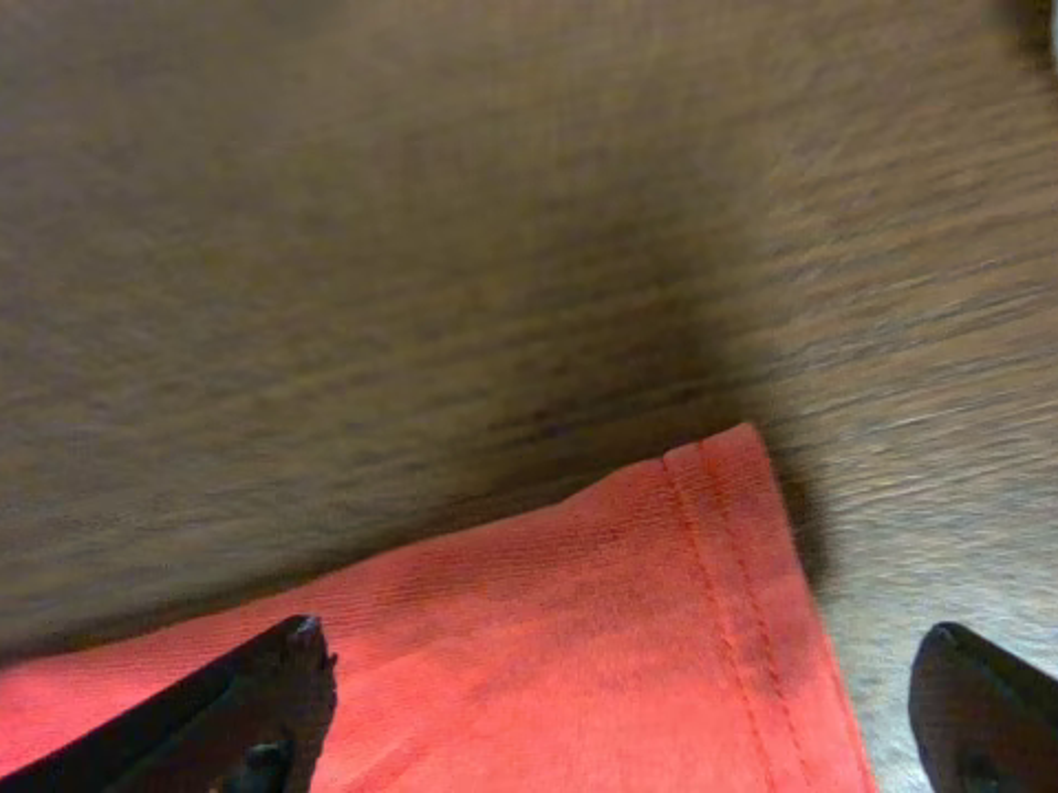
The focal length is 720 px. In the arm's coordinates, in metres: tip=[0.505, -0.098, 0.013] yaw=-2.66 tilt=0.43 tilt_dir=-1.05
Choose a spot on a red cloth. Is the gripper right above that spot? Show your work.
Red cloth: pixel (580, 646)
Where the gripper would land: (623, 610)
Error right in the image ≈ -0.008 m
Error up in the image ≈ -0.006 m
Image right, in the arm's axes = (cos(yaw), sin(yaw)) = (cos(-2.66), sin(-2.66)) = (-0.886, -0.463)
Image up, in the arm's axes = (-sin(yaw), cos(yaw)) = (0.463, -0.886)
Move = error right × image right + error up × image up = -0.008 × (-0.886, -0.463) + (-0.006) × (0.463, -0.886) = (0.004, 0.009) m
New position = tip + move = (0.505, -0.098) + (0.004, 0.009) = (0.509, -0.089) m
Distance to move = √(0.004² + 0.009²) = 0.010 m
Lined up (within 0.02 m)? 0.010 < 0.02, so yes
